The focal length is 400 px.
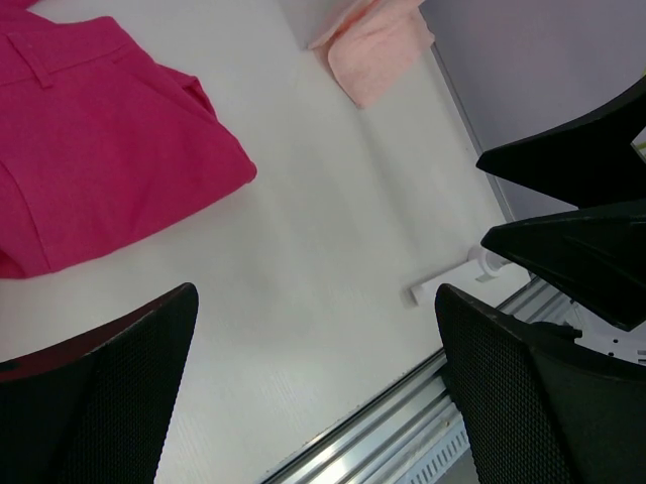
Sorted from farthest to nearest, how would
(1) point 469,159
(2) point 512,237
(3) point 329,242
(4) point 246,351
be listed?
(1) point 469,159 > (3) point 329,242 > (4) point 246,351 > (2) point 512,237

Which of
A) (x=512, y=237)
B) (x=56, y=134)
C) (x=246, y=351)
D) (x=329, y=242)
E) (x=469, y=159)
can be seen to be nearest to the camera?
(x=512, y=237)

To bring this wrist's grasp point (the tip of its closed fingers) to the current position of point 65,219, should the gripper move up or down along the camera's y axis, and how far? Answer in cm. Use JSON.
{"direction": "up", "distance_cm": 4.1}

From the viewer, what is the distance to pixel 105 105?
1.309ft

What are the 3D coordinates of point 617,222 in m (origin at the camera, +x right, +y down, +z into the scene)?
(0.133, -0.010, 0.177)

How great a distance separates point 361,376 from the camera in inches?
20.00

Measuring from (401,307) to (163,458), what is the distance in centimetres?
34.8

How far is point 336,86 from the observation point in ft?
2.010

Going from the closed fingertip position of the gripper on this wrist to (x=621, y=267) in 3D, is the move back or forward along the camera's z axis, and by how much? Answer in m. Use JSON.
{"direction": "forward", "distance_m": 0.038}

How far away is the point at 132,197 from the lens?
0.403 metres

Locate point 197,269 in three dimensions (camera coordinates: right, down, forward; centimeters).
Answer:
(-13.9, 2.8, 43.6)

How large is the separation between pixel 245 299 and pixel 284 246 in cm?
8.4

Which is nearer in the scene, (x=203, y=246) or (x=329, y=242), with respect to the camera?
(x=203, y=246)

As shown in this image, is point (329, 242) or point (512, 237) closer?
point (512, 237)

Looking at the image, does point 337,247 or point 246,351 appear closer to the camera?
point 246,351

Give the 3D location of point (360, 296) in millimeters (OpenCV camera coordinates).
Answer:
(50, 71, 537)

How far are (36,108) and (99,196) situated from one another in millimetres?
94

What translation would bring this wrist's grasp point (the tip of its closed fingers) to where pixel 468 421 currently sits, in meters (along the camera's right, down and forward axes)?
(0.048, 0.036, -0.029)

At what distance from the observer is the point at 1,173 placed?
32.2 cm

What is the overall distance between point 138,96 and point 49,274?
0.201m

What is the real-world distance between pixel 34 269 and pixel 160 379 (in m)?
0.303

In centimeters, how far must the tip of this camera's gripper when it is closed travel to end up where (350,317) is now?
38.2

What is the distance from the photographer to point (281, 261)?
0.490 m

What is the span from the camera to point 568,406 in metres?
0.072

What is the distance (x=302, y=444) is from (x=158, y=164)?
34.8 centimetres

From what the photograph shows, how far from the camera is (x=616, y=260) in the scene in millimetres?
187

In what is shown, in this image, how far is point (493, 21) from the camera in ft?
2.454
